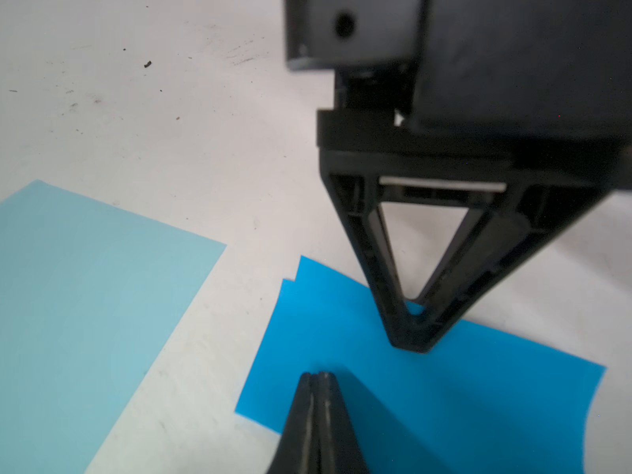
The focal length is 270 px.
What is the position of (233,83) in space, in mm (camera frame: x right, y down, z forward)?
(-74, -129, 238)

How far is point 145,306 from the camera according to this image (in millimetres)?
113

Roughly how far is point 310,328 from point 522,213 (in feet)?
0.274

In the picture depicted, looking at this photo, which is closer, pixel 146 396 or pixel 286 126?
pixel 146 396

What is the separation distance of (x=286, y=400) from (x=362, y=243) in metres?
0.062

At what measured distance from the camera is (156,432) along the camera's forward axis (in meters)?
0.089

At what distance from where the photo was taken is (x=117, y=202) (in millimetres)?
145

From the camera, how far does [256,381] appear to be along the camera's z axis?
101 millimetres

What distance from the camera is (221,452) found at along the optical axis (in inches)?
3.46

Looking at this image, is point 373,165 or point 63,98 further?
point 63,98

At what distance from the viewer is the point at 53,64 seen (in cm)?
22.8

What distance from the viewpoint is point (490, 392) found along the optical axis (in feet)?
0.351

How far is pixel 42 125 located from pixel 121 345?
174mm

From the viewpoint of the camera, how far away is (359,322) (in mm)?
118

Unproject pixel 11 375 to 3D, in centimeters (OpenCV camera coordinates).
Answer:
(-11.0, 4.7, 9.4)

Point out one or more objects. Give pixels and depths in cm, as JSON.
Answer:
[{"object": "paper", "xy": [464, 390], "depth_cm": 10.7}]

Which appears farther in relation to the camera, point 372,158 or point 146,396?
point 146,396

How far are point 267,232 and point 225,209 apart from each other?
2.8 cm
